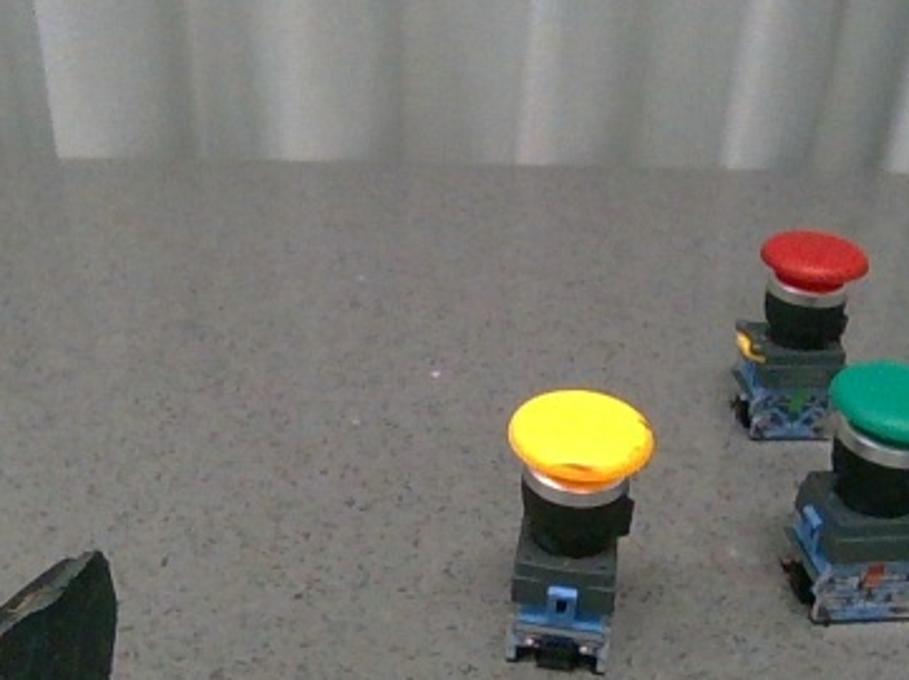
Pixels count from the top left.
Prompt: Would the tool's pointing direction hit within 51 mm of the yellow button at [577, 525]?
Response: no

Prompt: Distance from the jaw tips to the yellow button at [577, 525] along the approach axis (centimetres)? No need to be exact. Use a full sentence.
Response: In the pointing direction, the distance still to close between the jaws and the yellow button at [577, 525] is 13 cm.

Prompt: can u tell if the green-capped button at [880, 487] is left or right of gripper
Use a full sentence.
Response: The green-capped button at [880, 487] is positioned to the gripper's right.

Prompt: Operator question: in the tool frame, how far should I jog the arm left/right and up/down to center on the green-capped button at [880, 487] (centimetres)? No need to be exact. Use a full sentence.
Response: To line the gripper up with the green-capped button at [880, 487] in its own frame, it should move 12 cm to the right and 11 cm down.

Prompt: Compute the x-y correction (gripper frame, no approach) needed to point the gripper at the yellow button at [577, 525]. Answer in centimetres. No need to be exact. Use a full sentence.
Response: The sideways and vertical offset from the gripper's axis to the yellow button at [577, 525] is 3 cm to the right and 10 cm down.

